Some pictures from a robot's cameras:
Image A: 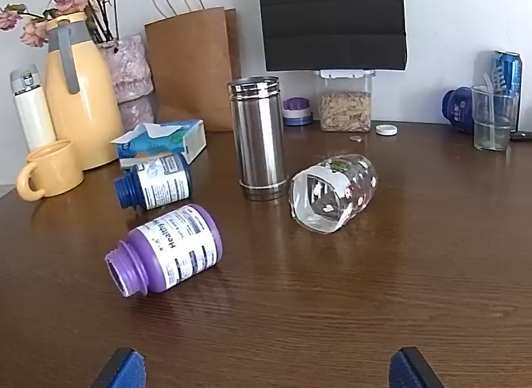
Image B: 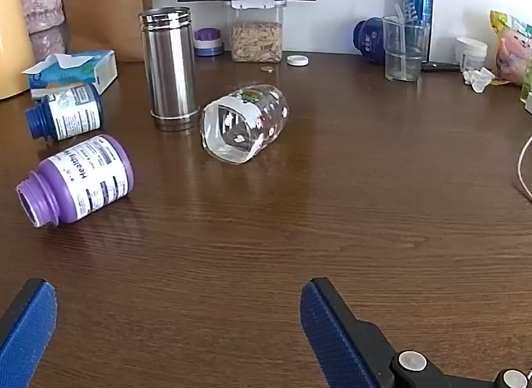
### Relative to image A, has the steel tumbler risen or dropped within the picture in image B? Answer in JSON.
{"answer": "risen"}

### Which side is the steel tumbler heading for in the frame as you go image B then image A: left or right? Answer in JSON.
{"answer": "right"}

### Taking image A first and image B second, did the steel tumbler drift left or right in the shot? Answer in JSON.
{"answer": "left"}

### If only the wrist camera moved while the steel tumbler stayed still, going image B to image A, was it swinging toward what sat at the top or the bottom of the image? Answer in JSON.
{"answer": "the top"}

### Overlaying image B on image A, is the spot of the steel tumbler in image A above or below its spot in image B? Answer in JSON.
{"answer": "below"}

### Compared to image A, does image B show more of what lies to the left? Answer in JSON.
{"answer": "no"}

